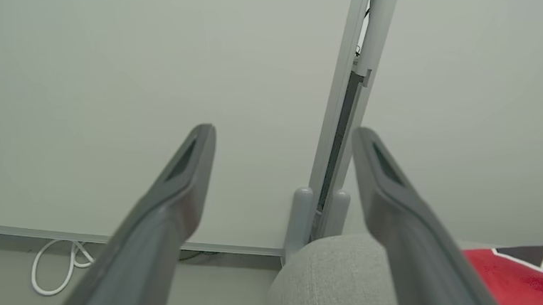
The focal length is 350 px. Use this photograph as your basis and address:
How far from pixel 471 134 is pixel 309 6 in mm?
414

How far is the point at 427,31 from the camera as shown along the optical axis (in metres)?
0.581

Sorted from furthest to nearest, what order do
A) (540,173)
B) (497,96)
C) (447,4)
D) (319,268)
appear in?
1. (540,173)
2. (497,96)
3. (447,4)
4. (319,268)

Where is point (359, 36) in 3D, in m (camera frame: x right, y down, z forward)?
(0.152, -0.203, 0.588)

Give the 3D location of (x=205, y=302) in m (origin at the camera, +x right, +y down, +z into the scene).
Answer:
(-0.133, 0.300, 0.734)

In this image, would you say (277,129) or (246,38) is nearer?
(246,38)

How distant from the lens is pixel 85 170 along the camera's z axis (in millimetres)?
672

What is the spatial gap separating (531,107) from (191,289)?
2.562 ft

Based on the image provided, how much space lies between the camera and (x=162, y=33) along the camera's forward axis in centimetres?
56.5

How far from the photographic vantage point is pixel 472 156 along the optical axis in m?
0.700

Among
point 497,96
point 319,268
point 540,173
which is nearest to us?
point 319,268

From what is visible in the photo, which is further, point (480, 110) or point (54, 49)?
point (480, 110)

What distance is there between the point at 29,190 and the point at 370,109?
66.6cm

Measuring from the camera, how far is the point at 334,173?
71.1 cm

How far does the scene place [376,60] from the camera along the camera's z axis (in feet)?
1.981

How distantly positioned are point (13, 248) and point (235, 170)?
1.690 feet

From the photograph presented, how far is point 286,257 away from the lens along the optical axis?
75.7 cm

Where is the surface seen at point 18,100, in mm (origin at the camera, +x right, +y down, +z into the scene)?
(-436, -90, 603)

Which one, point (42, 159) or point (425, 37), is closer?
point (425, 37)

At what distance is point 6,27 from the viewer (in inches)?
21.54

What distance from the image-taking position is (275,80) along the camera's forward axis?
61.3 centimetres

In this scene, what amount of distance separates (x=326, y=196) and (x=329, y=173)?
0.053 metres

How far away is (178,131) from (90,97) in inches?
6.22
